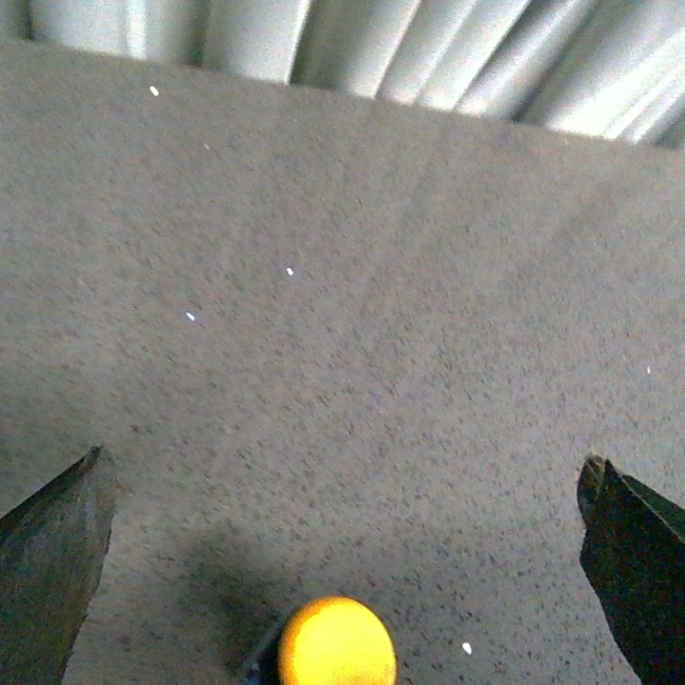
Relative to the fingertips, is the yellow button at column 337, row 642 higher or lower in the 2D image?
lower

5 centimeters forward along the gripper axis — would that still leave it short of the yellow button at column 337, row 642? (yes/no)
no

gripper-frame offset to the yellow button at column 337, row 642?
right 0.5 centimeters, then down 9.2 centimeters, then forward 2.6 centimeters

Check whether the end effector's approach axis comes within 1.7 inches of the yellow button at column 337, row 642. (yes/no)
no

